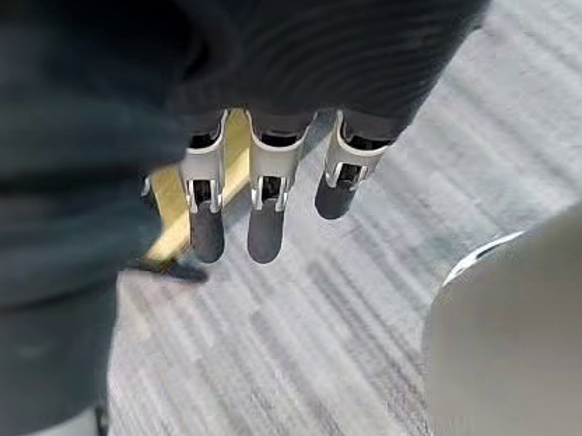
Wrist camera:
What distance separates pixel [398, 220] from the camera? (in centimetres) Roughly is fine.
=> Roughly 61 centimetres.
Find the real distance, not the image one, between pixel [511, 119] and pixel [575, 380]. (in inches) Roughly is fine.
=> It comes to 21 inches.
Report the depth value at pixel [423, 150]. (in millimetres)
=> Pixel [423, 150] sits about 618 millimetres away.
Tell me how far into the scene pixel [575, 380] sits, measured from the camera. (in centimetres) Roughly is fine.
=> That's 10 centimetres.
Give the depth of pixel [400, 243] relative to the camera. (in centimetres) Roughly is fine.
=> 60 centimetres.
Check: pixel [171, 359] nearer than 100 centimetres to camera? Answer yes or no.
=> yes
